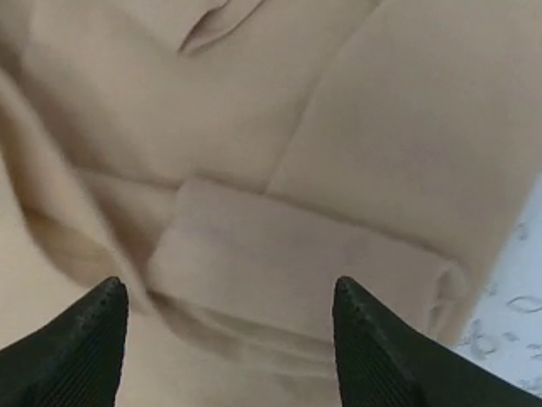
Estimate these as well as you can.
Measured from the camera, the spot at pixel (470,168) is 21.4 centimetres away.
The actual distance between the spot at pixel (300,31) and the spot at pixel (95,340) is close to 14.3 centimetres.
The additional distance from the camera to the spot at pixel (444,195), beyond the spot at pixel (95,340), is 10.4 centimetres.
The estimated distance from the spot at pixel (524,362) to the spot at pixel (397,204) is 6.7 centimetres.
